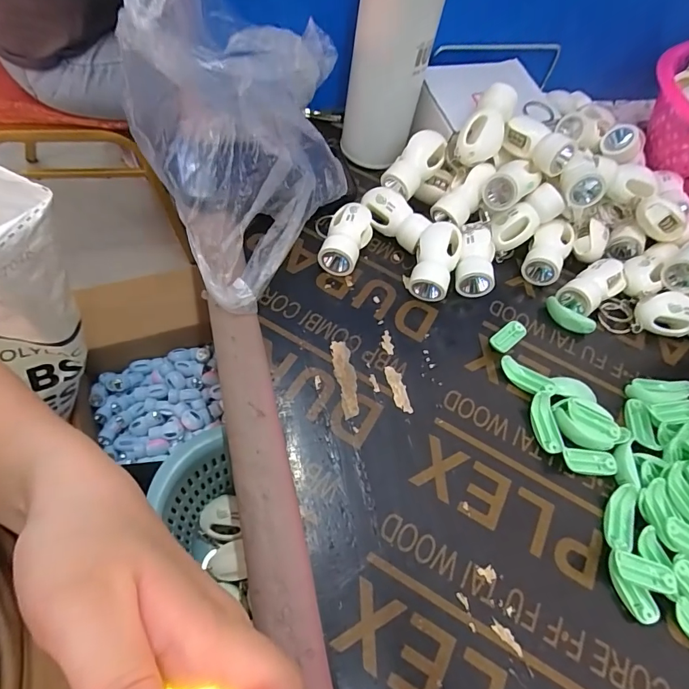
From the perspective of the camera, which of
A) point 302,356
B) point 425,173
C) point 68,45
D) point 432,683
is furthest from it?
point 68,45

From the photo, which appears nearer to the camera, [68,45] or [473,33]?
[473,33]

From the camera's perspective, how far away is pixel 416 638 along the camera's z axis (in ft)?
0.765

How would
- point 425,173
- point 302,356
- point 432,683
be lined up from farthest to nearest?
point 425,173
point 302,356
point 432,683

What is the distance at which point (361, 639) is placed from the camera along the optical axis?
230mm

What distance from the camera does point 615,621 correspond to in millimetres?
248

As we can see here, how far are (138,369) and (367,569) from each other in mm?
834

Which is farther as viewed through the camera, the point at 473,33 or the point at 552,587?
the point at 473,33

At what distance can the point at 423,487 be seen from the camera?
0.275m

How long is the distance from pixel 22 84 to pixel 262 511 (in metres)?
0.956

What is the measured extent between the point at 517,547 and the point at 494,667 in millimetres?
64

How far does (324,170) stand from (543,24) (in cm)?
28.3

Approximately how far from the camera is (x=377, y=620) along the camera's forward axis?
234mm

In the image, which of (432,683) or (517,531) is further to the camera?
(517,531)

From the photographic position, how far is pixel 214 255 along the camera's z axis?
328 mm

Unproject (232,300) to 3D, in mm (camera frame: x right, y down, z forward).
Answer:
(-78, -31, 300)

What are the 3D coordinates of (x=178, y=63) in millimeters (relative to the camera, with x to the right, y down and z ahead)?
(-67, -114, 176)

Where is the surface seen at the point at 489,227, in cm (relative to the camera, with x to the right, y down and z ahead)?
(12.1, -9.8, 36.3)

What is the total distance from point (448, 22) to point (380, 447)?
375 mm

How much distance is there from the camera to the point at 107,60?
781 mm

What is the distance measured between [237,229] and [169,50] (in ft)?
0.497

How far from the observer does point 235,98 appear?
0.198m

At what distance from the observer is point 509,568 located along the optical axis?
0.256m
